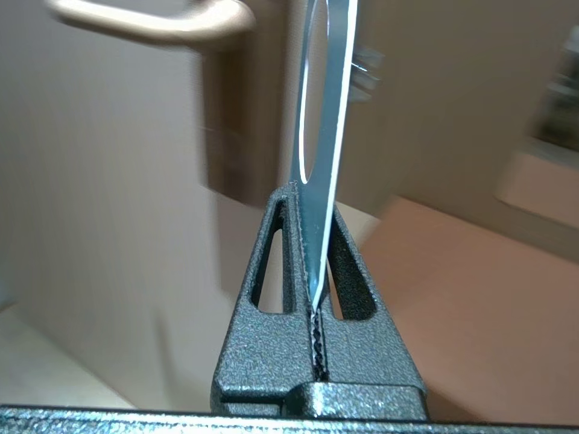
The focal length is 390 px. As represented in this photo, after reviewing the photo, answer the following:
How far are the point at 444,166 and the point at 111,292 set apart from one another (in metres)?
0.713

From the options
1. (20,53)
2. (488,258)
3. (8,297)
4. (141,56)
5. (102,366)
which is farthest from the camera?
(8,297)

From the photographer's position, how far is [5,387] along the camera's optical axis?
1015 mm

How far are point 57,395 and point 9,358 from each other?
0.216 metres

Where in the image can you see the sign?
(324, 120)

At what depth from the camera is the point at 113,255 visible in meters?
0.572

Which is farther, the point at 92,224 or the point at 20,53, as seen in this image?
the point at 92,224

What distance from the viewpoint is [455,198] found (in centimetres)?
87.9

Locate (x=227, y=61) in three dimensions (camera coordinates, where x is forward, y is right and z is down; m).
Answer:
(0.259, -0.042, -0.105)

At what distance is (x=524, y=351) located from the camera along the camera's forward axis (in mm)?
636

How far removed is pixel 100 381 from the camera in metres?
1.034

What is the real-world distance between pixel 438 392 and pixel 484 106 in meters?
0.516

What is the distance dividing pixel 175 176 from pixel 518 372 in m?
0.579

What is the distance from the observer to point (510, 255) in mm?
802

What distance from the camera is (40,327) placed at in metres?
1.144

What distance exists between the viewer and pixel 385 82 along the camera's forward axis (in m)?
0.825

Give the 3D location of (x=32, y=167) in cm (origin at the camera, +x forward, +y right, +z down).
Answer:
(56.6, -39.4, -7.5)

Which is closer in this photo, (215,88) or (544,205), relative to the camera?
(215,88)
